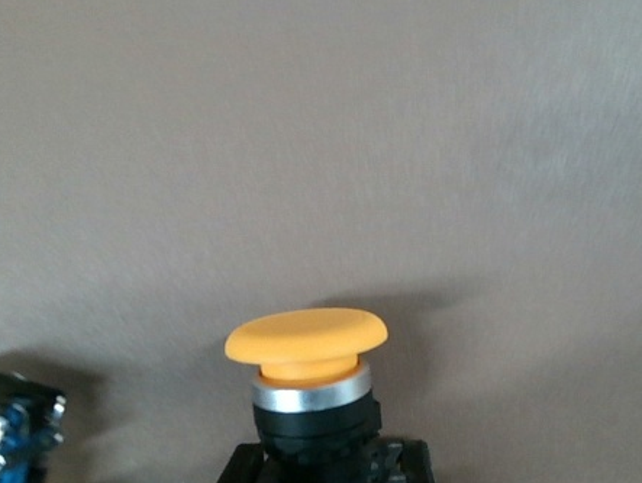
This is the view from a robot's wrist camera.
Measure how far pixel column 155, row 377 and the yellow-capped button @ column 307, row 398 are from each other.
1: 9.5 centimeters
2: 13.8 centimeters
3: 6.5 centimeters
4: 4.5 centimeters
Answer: 3: 6.5 centimeters
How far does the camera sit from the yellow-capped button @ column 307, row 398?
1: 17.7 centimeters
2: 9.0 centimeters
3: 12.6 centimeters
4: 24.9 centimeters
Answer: 3: 12.6 centimeters
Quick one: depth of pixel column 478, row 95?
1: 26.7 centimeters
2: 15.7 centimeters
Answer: 2: 15.7 centimeters
